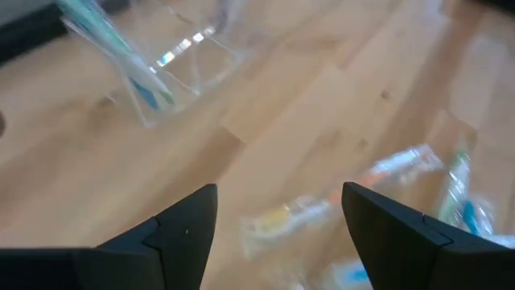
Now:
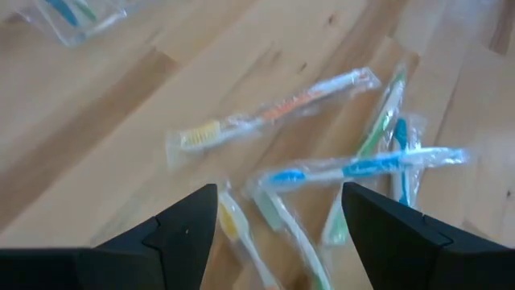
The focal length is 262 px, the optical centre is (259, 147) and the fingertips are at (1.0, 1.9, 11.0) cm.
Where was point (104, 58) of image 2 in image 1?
[179, 139]
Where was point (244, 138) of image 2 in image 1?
[313, 223]
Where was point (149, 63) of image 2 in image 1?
[218, 142]
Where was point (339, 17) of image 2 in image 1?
[392, 92]
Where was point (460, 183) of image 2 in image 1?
out of view
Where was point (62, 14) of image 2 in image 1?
[144, 99]
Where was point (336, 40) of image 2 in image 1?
[392, 115]
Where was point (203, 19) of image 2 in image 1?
[265, 98]
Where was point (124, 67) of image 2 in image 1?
[197, 148]
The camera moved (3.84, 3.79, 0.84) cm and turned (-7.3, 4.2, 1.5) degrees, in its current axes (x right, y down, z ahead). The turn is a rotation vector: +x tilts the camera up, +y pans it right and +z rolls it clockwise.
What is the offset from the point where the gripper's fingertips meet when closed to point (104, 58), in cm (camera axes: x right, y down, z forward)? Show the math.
In image 1: (179, 139)
Lens distortion: small
Corrected for the turn = (179, 139) rotated by (7.3, -4.2, -1.5) degrees = (156, 107)
Parallax in x = 156 - 104 = 52 px
Pixels from centre = 156 - 259 = -103 px
Depth = (focal length * move right - pixels from centre * move ahead) / parallax = (262 * 3.84 - (-103) * 0.84) / 52 = (1006.08 - (-86.52)) / 52 = 1092.6 / 52 = 21.0 cm
Right of the camera ≈ -12.6 cm
Down from the camera ≈ -7.2 cm
From the fingertips = (right, down, depth) - fingertips = (-12.6, -7.2, 21.0) - (1.0, 1.9, 11.0) = (-13.6, -9.1, 10.0) cm
Would closing now pinch that exact spot? no
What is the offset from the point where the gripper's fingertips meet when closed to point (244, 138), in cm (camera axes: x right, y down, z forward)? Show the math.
In image 1: (313, 223)
Lens distortion: small
Corrected for the turn = (313, 223) rotated by (7.3, -4.2, -1.5) degrees = (293, 186)
Parallax in x = 293 - 244 = 49 px
Pixels from centre = 293 - 259 = 34 px
Depth = (focal length * move right - pixels from centre * move ahead) / parallax = (262 * 3.84 - 34 * 0.84) / 49 = (1006.08 - 28.56) / 49 = 977.52 / 49 = 19.9 cm
Right of the camera = (x - centre x) * depth / focal length = (244 - 259) * 19.9 / 262 = -1.1 cm
Down from the camera = (y - centre y) * depth / focal length = (138 - 147) * 19.9 / 262 = -0.7 cm
From the fingertips = (right, down, depth) - fingertips = (-1.1, -0.7, 19.9) - (1.0, 1.9, 11.0) = (-2.1, -2.6, 8.9) cm
Would closing now pinch that exact spot? no
